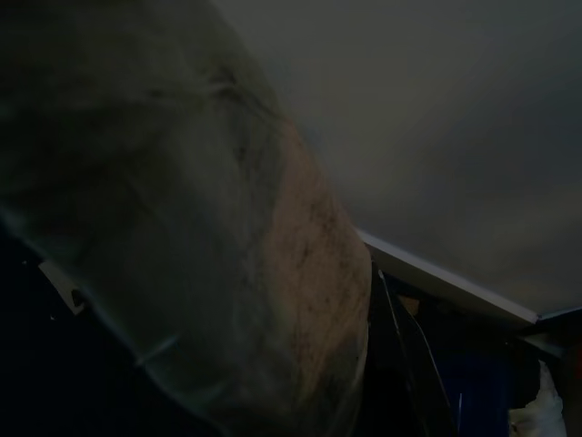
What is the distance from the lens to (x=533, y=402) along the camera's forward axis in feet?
1.994

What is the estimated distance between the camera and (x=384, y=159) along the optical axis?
47.7cm

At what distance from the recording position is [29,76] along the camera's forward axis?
0.052m

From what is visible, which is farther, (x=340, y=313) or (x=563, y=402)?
(x=563, y=402)

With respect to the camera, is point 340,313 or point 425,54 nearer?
point 340,313

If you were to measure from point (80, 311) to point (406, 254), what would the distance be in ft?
1.920

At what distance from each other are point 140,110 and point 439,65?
336 millimetres

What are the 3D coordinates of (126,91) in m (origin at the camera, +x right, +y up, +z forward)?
(-0.030, 0.022, 0.065)

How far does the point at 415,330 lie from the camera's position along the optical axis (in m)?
0.071

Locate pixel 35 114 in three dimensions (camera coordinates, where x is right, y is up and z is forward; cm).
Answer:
(-3.6, 1.4, 5.1)

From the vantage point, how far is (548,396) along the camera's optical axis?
61.4 centimetres

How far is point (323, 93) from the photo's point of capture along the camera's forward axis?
0.432 m

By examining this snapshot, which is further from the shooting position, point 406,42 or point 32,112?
point 406,42

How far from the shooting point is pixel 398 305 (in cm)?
7.4

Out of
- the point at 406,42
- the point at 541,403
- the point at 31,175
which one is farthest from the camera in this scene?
the point at 541,403

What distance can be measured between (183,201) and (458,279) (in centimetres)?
66.9

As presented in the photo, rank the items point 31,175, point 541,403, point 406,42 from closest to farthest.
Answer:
1. point 31,175
2. point 406,42
3. point 541,403

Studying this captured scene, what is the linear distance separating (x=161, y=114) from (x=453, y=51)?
1.066 feet

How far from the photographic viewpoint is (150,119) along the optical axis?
0.221 ft

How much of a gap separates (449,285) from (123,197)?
68.5 cm

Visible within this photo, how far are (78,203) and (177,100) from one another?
29 millimetres

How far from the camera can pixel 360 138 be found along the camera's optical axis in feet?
1.528

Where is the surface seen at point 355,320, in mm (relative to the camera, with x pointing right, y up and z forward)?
(11, -19, 68)
